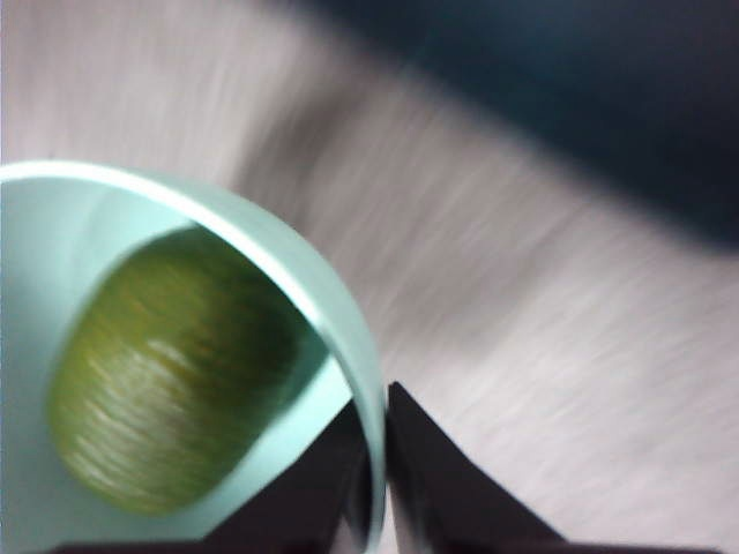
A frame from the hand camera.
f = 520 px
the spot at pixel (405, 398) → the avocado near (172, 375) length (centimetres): 5.2
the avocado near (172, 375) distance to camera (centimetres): 11.6
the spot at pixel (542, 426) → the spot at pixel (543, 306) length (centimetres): 4.8
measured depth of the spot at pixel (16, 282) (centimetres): 13.0
